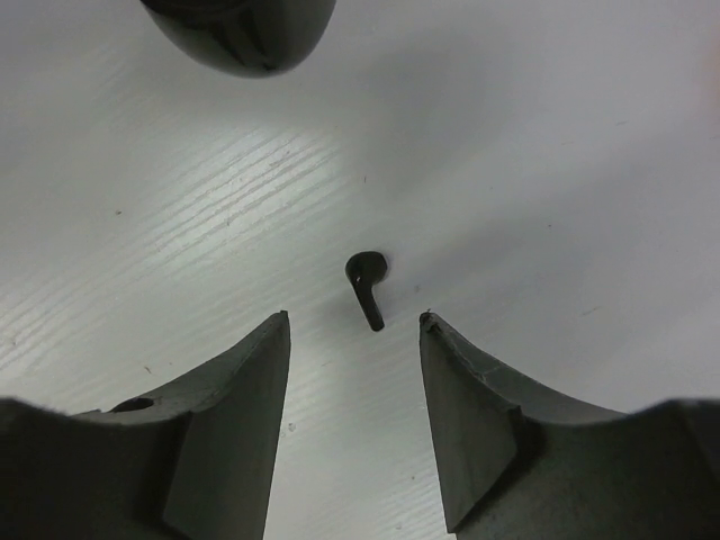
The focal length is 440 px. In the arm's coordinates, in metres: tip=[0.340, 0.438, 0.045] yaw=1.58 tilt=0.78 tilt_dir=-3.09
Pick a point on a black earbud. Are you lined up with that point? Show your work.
Black earbud: at (367, 287)
Going straight down, the gripper lands at: (357, 307)
Error right in the image ≈ 0.003 m
Error up in the image ≈ 0.008 m
Image right, in the arm's axes = (cos(yaw), sin(yaw)) = (cos(1.58), sin(1.58)) = (-0.009, 1.000)
Image up, in the arm's axes = (-sin(yaw), cos(yaw)) = (-1.000, -0.009)
Move = error right * image right + error up * image up = 0.003 * (-0.009, 1.000) + 0.008 * (-1.000, -0.009) = (-0.008, 0.003) m
Goal = tip + move = (0.340, 0.438) + (-0.008, 0.003) = (0.332, 0.441) m
Distance to move = sqrt((-0.008)^2 + 0.003^2) = 0.009 m
Lined up (within 0.02 m)? 0.009 < 0.02, so yes
